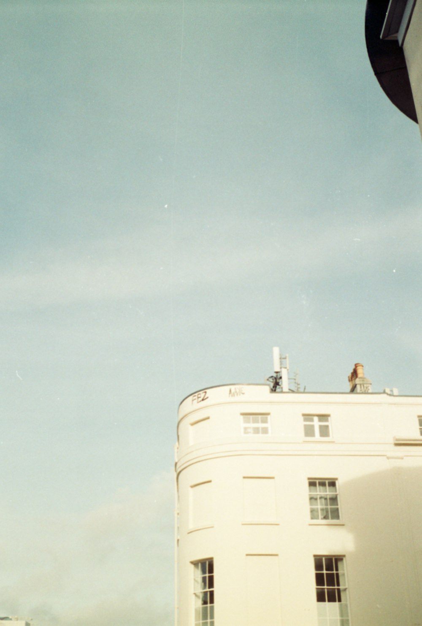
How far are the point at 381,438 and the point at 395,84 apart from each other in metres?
21.9

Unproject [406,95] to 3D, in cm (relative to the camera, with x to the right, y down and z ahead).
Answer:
(453, -503, 1379)

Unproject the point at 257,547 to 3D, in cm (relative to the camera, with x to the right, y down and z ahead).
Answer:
(218, 1108, 2814)

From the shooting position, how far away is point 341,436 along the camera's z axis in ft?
103

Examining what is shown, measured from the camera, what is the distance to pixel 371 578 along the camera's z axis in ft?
91.2

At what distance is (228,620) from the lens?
26.7 m

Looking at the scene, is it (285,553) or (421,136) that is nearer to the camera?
(421,136)

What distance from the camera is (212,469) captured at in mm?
30359

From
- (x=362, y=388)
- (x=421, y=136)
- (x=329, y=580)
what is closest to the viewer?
(x=421, y=136)

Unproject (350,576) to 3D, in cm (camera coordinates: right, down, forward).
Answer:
(648, 1228, 2778)

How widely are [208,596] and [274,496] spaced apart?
218 inches

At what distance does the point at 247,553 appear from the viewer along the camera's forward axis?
27953mm

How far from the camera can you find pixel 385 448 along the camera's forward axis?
3112 centimetres

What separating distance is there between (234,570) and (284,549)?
8.47 ft

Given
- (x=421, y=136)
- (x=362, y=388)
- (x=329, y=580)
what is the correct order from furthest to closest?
(x=362, y=388) > (x=329, y=580) > (x=421, y=136)

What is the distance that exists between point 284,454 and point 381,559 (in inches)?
260

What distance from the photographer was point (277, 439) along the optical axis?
3091 centimetres

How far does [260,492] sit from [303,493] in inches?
83.9

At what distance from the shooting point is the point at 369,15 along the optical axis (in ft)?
41.2

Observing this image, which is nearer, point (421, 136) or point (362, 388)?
point (421, 136)

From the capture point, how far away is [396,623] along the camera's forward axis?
26844mm

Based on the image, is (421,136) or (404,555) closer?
(421,136)

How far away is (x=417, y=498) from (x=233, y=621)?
10.9 m
